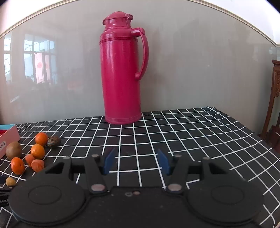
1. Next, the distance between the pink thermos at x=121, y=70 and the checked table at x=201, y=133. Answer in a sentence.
The distance from the pink thermos at x=121, y=70 to the checked table at x=201, y=133 is 30.7cm.
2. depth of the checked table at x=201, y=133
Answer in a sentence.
The image puts the checked table at x=201, y=133 at a depth of 35.2cm.
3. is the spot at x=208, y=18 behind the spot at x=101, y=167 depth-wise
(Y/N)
Y.
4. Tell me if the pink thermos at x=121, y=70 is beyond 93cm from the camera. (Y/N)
N.
